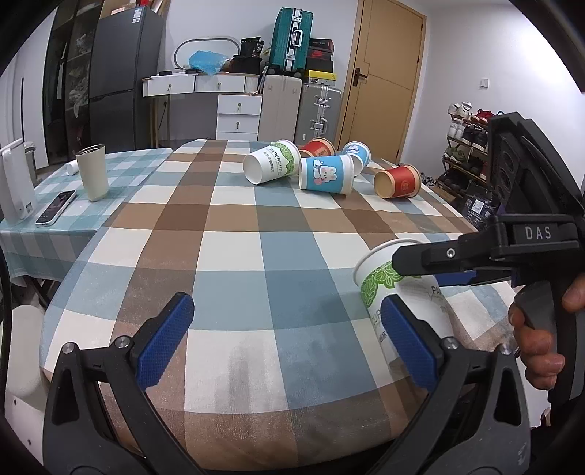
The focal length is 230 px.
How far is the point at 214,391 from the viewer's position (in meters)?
0.112

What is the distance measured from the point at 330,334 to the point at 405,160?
10.046 feet

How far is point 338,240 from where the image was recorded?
275mm

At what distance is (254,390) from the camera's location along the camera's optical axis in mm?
118

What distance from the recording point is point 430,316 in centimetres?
12.0

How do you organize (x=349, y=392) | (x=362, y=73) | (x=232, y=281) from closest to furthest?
(x=349, y=392)
(x=232, y=281)
(x=362, y=73)

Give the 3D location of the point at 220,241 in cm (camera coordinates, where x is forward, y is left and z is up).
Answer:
(24.1, 7.3, -1.3)

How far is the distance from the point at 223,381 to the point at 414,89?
125.79 inches

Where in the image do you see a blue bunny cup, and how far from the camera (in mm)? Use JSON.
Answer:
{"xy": [325, 174], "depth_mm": 352}

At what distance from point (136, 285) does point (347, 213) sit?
29.8 cm

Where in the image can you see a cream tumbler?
(93, 172)

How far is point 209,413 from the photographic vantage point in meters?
0.098

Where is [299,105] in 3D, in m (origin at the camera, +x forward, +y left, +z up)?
(1.643, -0.107, 1.023)

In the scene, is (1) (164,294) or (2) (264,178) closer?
(1) (164,294)

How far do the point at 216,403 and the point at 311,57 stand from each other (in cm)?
216.0

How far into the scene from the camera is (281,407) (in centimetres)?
11.0

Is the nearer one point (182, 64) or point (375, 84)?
point (182, 64)

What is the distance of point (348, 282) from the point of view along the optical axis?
0.216 meters

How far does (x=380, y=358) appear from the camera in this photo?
146 mm

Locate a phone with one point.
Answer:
(55, 208)
